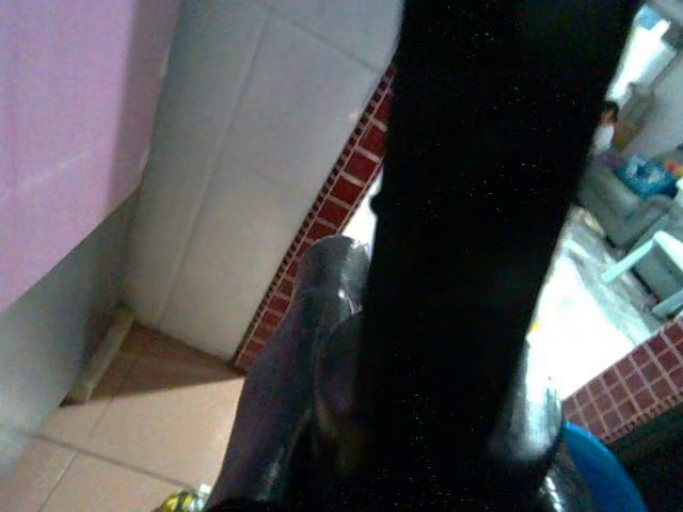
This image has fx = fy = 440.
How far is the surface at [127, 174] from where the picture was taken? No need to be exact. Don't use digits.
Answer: fifty-six centimetres
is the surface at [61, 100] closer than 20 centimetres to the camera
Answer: no
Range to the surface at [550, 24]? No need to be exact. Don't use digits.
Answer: three centimetres
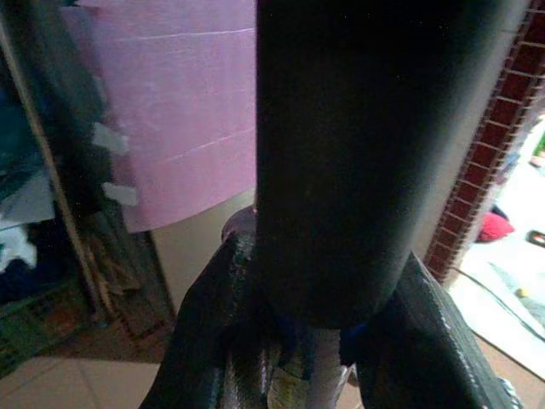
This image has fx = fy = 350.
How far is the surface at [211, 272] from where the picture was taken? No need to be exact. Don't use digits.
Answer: seven centimetres
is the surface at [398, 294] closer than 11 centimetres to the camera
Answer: yes
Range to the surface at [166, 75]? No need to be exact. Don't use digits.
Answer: forty-seven centimetres
